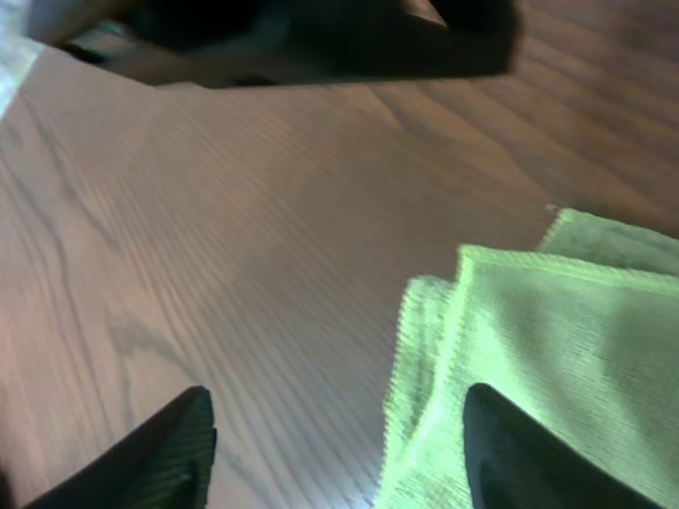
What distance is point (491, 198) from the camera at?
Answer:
202 mm
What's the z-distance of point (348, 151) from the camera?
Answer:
254 mm
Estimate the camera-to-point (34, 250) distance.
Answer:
437 mm
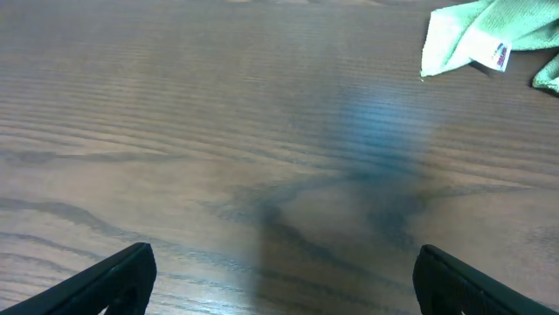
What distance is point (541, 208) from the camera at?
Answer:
189 mm
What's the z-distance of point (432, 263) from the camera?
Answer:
84 mm
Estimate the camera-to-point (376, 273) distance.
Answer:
183 mm
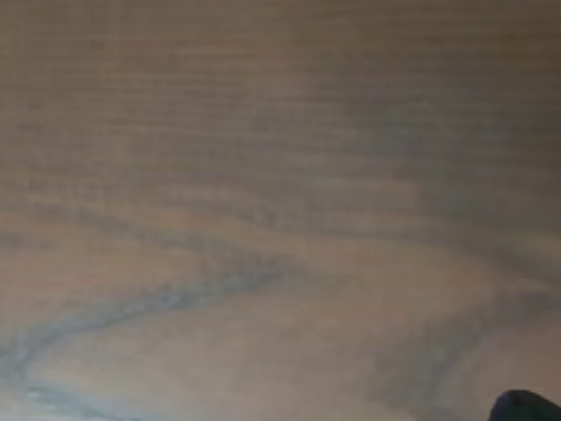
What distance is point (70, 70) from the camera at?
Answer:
297 mm
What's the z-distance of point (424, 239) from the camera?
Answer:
269 mm
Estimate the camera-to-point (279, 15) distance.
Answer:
290 mm
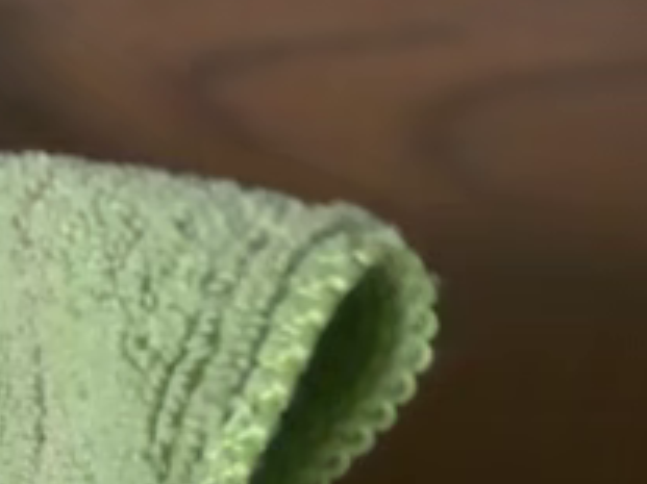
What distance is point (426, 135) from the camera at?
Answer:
341 mm
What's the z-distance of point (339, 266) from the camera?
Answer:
98 mm
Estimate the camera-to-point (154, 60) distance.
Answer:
383 mm
